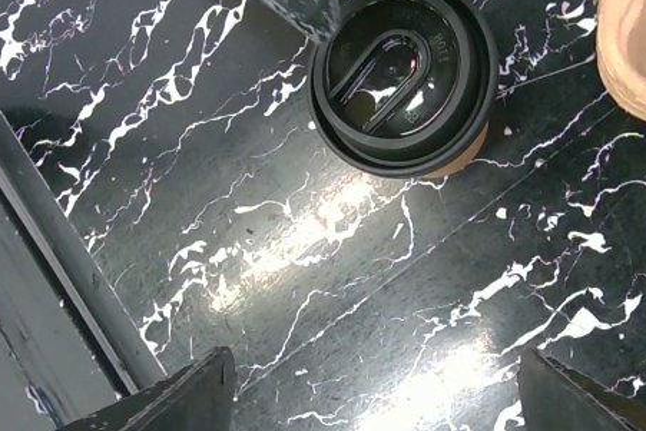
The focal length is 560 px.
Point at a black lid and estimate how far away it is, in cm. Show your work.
Position in the image: (407, 73)
Opposite edges: (346, 158), (466, 4)
Size in pixels = √((466 - 346)² + (158 - 4)²) = 195 px
Real size ≈ 8.4 cm
Depth = focal length × real size / size in pixels = 560 × 8.4 / 195 = 24.1 cm
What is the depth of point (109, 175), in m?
0.416
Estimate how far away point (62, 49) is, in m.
0.425
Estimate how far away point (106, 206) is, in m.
0.418
